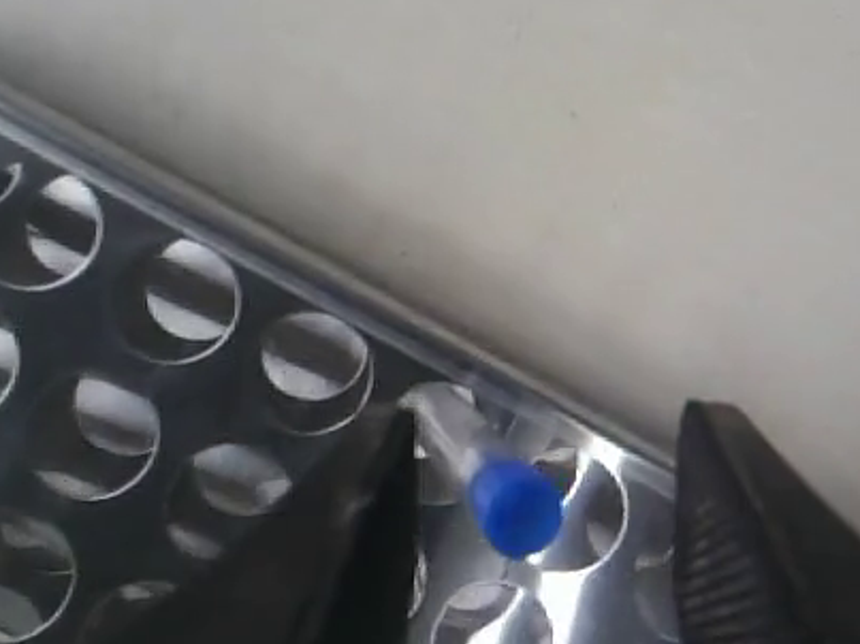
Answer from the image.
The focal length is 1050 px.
### What's the forward offset of the blue cap @ 519,508 from the fingertips along the tool axis? Tell me briefly.
Around 2.4 cm to go.

### What left-right shift would put the TCP in line with the blue cap @ 519,508? Tell me briefly.
Approximately 0.4 cm left.

### What is the up/down distance the TCP must travel in the tool frame to align with the blue cap @ 519,508? Tell me briefly.
A correction of 2.2 cm down.

